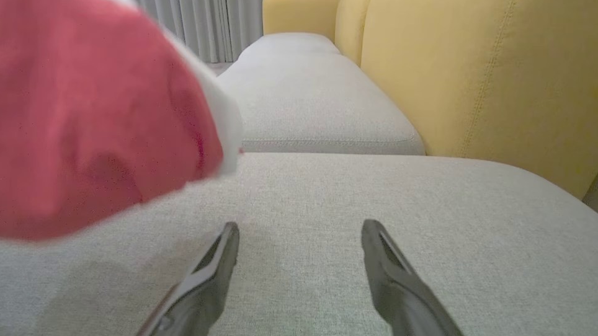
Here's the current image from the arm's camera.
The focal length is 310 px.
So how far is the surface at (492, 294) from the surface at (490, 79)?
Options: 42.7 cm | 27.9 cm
42.7 cm
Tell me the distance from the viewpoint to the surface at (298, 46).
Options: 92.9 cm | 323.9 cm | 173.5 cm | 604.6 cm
173.5 cm
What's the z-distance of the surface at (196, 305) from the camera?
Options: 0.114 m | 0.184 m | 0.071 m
0.071 m
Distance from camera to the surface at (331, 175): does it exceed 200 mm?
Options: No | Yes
Yes
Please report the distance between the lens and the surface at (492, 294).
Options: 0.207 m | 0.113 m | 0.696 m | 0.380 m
0.207 m
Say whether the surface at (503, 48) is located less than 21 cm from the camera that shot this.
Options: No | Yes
No
